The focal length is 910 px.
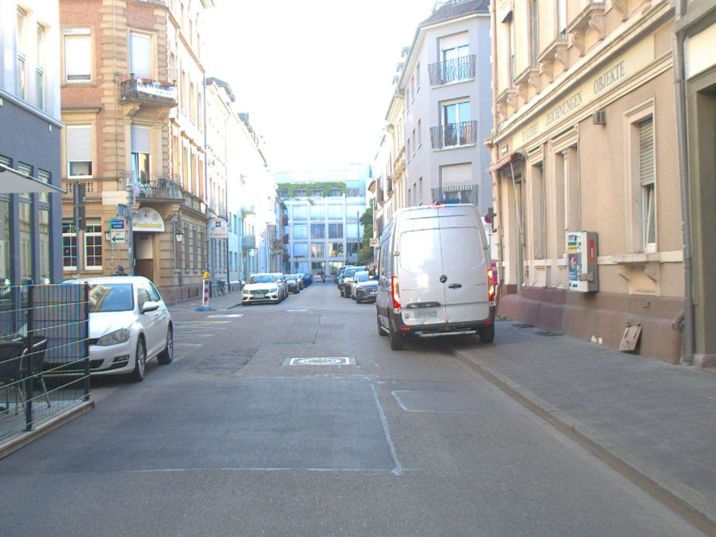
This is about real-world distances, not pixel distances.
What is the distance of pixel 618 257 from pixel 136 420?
852 cm

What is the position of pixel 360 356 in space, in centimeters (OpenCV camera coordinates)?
(4, 149, 1609)

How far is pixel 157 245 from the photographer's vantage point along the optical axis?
4000cm

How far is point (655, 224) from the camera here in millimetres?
14469

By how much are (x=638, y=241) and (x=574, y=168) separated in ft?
13.7

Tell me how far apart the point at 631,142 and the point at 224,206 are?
166 feet

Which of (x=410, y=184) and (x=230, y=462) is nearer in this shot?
(x=230, y=462)

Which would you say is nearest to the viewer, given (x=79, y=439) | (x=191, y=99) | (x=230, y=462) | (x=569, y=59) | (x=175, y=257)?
(x=230, y=462)

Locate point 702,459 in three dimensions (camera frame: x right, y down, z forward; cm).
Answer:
(256, 135, 681)

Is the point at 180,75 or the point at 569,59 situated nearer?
the point at 569,59

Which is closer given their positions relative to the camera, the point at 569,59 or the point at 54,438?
the point at 54,438

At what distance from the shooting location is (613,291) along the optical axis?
15.5 m

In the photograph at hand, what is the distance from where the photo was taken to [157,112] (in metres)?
39.8

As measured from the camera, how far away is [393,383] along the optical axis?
1214cm

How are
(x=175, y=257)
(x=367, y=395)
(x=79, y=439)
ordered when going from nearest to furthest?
(x=79, y=439) < (x=367, y=395) < (x=175, y=257)

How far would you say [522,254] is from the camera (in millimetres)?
24280

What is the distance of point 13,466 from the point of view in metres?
7.09

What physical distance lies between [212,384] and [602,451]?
19.3 ft

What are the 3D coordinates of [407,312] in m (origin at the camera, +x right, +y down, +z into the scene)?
(0.91, 0.79, 17.02)

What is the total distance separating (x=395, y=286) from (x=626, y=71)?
5.51 m

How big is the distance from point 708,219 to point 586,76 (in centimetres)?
562

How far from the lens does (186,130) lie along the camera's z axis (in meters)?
46.1

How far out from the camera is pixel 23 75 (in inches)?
867
